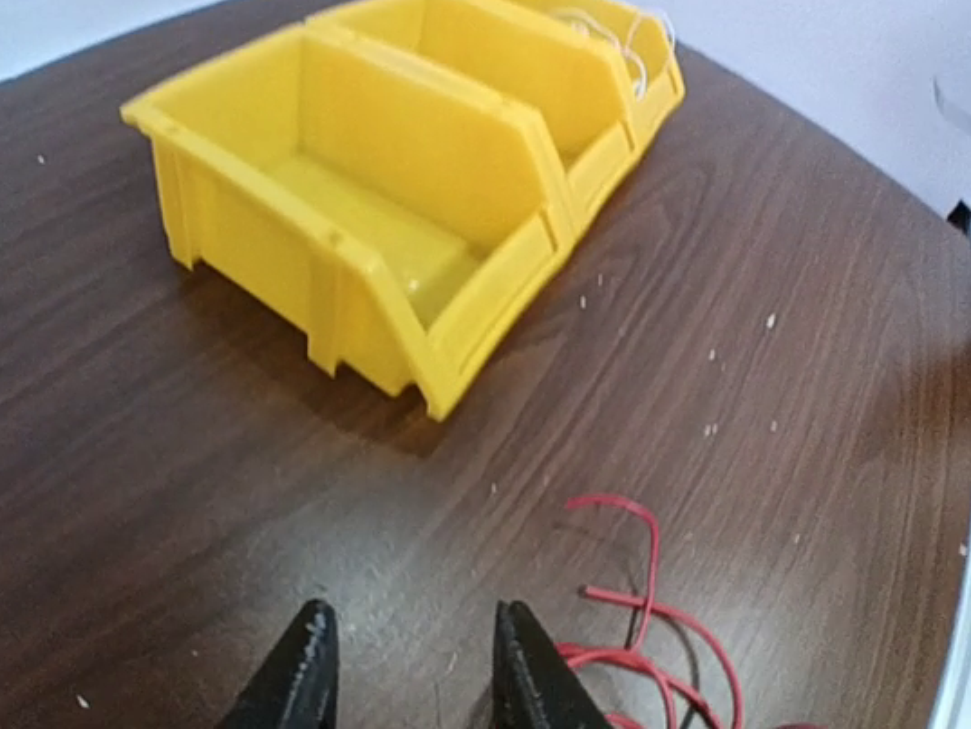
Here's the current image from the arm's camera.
Question: Question for the scene: gripper goes 38 cm ahead in its facing direction — is the yellow bin at x=371, y=190 still beyond it?
Answer: No.

Question: How far does the yellow bin at x=371, y=190 sit to either side of the jaws?
Answer: Left 2.5 cm.

